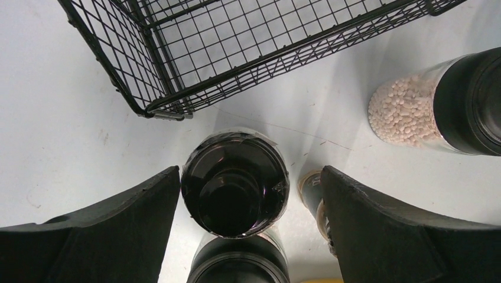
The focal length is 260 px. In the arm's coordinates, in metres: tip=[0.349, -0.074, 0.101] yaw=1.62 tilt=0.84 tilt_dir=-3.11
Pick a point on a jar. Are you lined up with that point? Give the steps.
Jar: pixel (235, 175)
Where the gripper would land if lowered vertically: (249, 174)
Gap right in the image: about -0.006 m
Gap up in the image: about 0.007 m
Image right, in the arm's axes = (cos(yaw), sin(yaw)) = (cos(1.62), sin(1.62)) = (-0.049, 0.999)
Image up, in the arm's axes = (-sin(yaw), cos(yaw)) = (-0.999, -0.049)
Move = gap right * image right + gap up * image up = -0.006 * (-0.049, 0.999) + 0.007 * (-0.999, -0.049) = (-0.007, -0.006) m
Target = tip + move = (0.349, -0.074) + (-0.007, -0.006) = (0.342, -0.080) m
Distance to move = sqrt((-0.007)^2 + (-0.006)^2) = 0.009 m
Lined up (within 0.02 m)? 0.009 < 0.02, so yes
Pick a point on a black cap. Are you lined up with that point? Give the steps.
Black cap: pixel (467, 102)
Where the gripper would land if lowered vertically: (249, 174)
Gap right in the image: about 0.117 m
Gap up in the image: about 0.040 m
Image right, in the arm's axes = (cos(yaw), sin(yaw)) = (cos(1.62), sin(1.62)) = (-0.049, 0.999)
Image up, in the arm's axes = (-sin(yaw), cos(yaw)) = (-0.999, -0.049)
Move = gap right * image right + gap up * image up = 0.117 * (-0.049, 0.999) + 0.040 * (-0.999, -0.049) = (-0.046, 0.115) m
Target = tip + move = (0.349, -0.074) + (-0.046, 0.115) = (0.303, 0.041) m
Distance to move = sqrt((-0.046)^2 + 0.115^2) = 0.124 m
Lined up (within 0.02 m)? 0.124 >= 0.02, so no
